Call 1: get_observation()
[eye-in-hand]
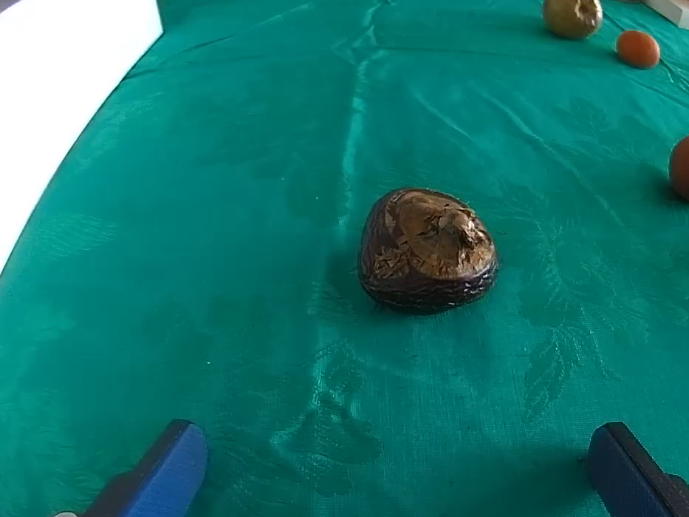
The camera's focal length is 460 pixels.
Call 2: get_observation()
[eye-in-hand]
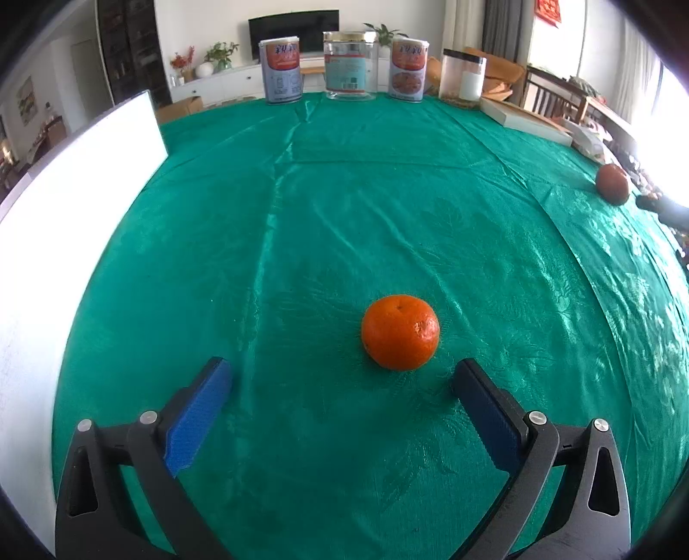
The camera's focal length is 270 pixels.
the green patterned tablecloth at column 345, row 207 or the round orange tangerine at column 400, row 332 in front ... The round orange tangerine.
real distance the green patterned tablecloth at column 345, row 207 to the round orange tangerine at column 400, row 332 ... 4.4 inches.
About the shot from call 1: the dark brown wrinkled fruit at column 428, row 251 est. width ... 1.6 inches.
